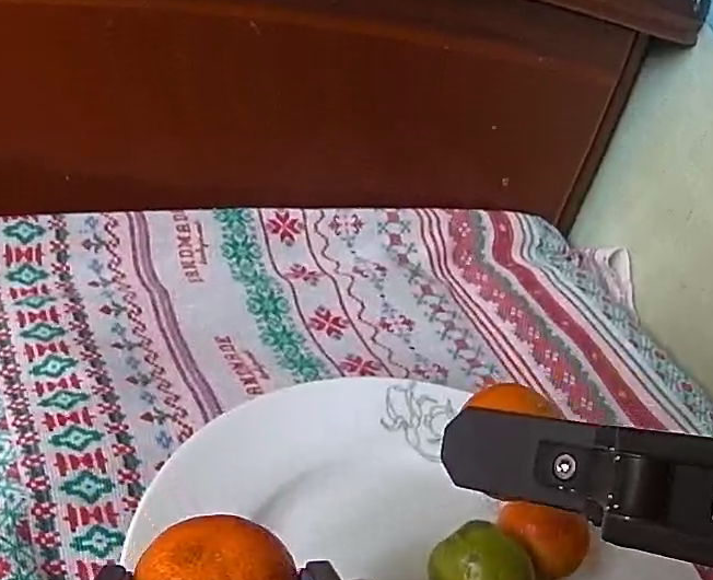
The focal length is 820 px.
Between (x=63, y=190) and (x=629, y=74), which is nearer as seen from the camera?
(x=63, y=190)

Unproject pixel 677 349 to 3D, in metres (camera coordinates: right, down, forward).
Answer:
(0.178, 0.028, 0.426)

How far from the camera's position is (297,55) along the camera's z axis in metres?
0.342

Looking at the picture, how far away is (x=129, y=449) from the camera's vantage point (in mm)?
249

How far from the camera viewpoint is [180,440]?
0.260 meters

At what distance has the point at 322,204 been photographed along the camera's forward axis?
39.9cm

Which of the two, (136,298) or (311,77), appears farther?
(311,77)

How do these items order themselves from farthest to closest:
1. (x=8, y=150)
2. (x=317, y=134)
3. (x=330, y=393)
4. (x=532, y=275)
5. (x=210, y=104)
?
1. (x=532, y=275)
2. (x=317, y=134)
3. (x=210, y=104)
4. (x=8, y=150)
5. (x=330, y=393)

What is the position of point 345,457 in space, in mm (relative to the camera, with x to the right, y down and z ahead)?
(-3, 56, 272)

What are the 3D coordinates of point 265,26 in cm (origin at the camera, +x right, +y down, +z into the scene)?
(-3.5, -11.0, 32.6)

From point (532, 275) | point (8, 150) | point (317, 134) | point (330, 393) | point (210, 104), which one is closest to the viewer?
point (330, 393)

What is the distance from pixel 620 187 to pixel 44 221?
321 millimetres

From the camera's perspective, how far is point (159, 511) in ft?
0.730

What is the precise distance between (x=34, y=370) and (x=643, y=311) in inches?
13.03

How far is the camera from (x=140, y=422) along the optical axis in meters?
0.258

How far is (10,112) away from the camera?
0.302m

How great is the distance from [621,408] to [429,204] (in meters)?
0.145

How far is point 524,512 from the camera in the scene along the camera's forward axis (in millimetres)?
251

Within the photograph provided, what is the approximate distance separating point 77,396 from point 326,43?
0.184 metres

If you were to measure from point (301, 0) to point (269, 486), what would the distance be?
0.645 feet

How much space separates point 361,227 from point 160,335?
12.8cm

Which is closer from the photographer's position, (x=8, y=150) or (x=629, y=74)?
(x=8, y=150)

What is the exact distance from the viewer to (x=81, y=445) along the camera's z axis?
242 millimetres
